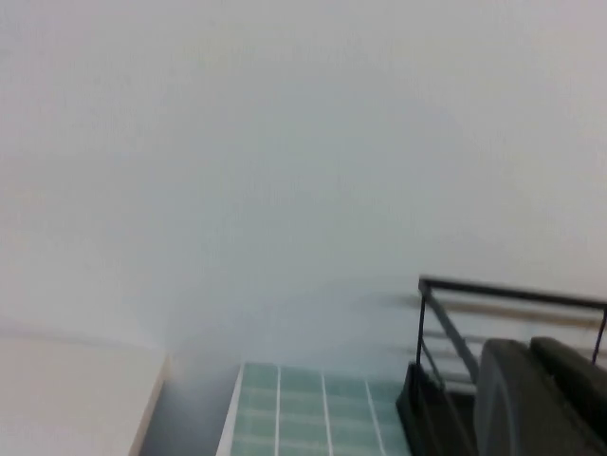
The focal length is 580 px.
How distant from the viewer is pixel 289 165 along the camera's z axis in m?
0.610

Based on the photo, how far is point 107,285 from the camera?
0.644 meters

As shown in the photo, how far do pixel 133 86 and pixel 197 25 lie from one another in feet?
0.297

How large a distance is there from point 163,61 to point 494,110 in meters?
0.340

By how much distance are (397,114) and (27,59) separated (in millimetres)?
378

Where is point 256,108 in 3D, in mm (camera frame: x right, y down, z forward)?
(-51, -129, 596)

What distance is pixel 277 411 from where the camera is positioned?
22.57 inches

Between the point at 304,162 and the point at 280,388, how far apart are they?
0.242 meters

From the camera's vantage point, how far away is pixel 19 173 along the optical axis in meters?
0.614

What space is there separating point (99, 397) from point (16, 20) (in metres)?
0.381

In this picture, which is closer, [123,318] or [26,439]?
[26,439]

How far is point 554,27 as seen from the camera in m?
0.576

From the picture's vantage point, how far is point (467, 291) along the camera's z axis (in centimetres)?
62.1

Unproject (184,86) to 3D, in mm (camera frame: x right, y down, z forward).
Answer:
(-124, -149, 591)

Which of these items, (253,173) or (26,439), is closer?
(26,439)

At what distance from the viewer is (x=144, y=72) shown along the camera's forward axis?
58.8 cm

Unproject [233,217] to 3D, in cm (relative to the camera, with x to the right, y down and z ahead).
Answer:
(-7.8, -1.8, 62.4)

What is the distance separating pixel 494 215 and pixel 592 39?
197 mm

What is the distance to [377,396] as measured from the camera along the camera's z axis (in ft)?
2.063

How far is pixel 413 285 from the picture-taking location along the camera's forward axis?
641 millimetres
